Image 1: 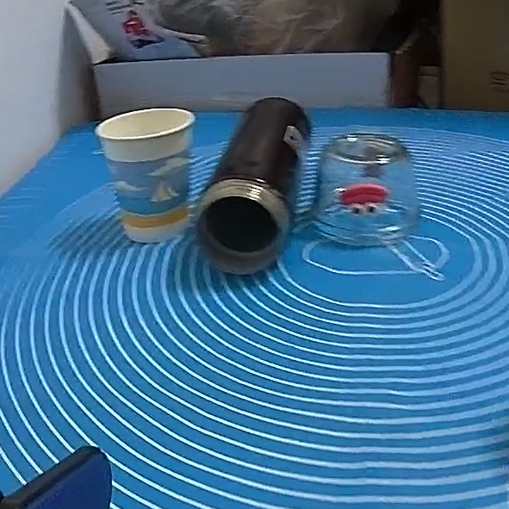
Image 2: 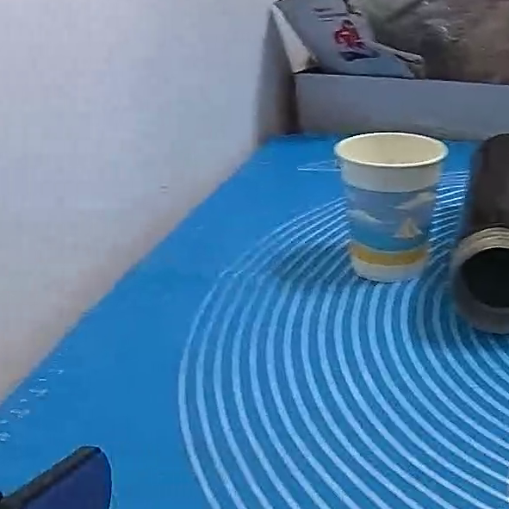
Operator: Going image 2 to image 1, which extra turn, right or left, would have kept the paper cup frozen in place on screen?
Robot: left
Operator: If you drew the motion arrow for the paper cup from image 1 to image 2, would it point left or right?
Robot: right
